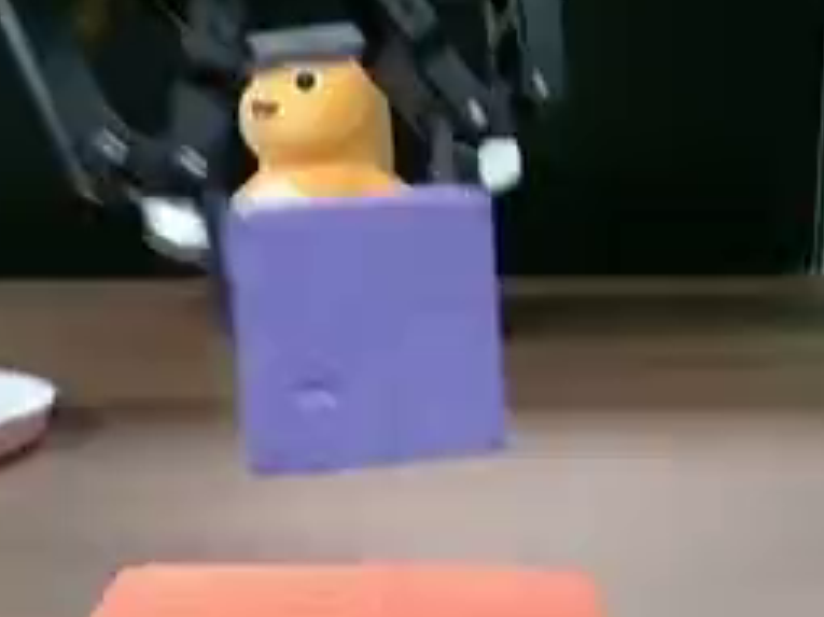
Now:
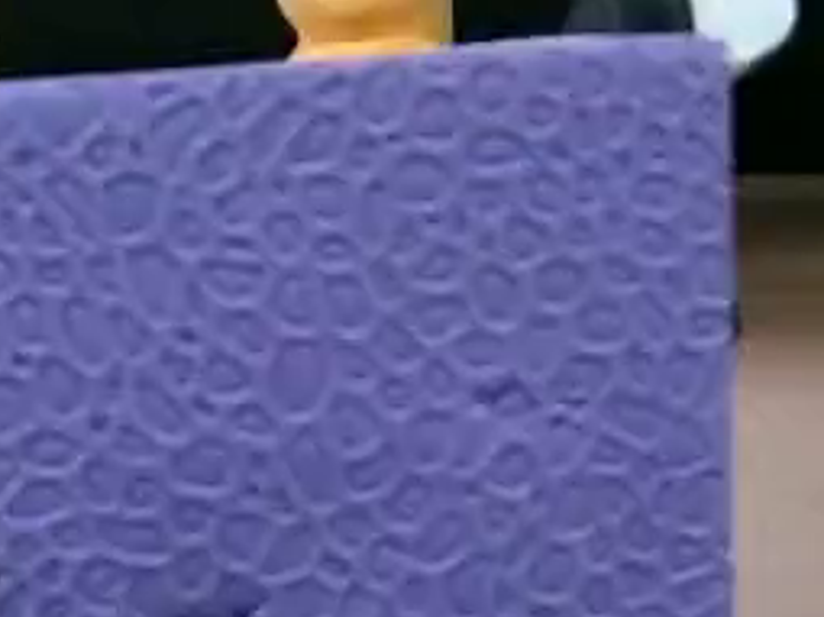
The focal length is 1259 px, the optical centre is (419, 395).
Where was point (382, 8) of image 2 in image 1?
[332, 139]
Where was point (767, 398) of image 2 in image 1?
[637, 459]
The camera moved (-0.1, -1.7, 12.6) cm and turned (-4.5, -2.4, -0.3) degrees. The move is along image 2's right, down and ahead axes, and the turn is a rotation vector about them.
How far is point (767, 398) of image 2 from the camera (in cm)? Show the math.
Same point in image 1: (637, 459)
Lens distortion: small
Corrected for the turn = (637, 459) rotated by (4.5, 2.4, 0.3) degrees = (691, 361)
Shift in x = 691 − 767 = -76 px
Pixels from centre = 691 − 419 = 272 px
Depth = (focal length × move right − pixels from centre × move ahead) / shift = (1259 × (-0.1) − 272 × 12.6) / (-76) = (-125.9 − 3427.2) / (-76) = -3553.1 / (-76) = 46.8 cm
